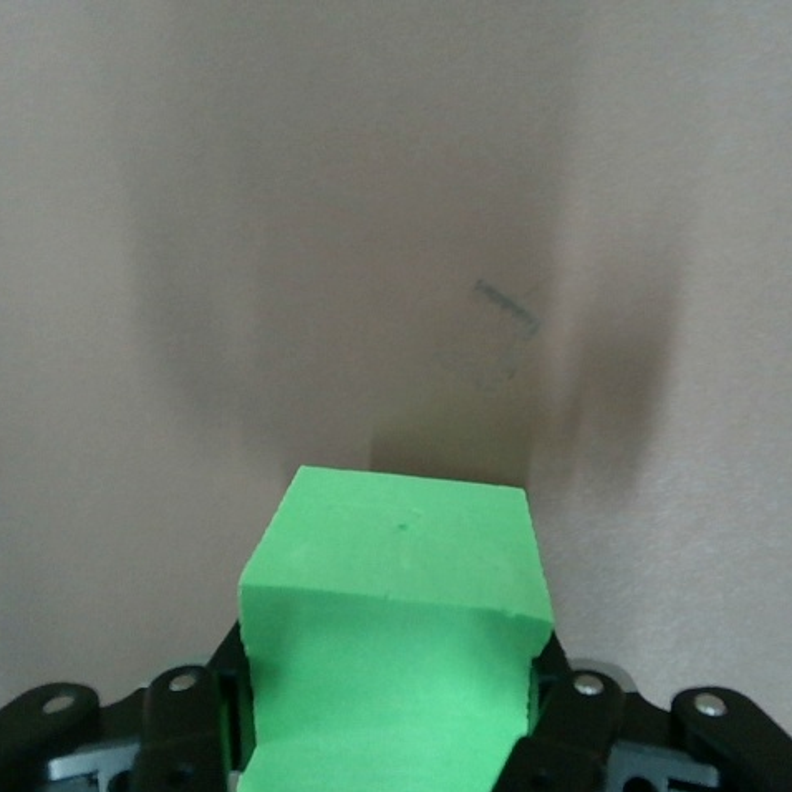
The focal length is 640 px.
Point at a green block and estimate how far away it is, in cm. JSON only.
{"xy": [396, 620], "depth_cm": 12.1}
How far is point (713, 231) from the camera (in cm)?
15.2
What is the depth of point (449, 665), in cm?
12.3
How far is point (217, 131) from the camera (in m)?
0.170
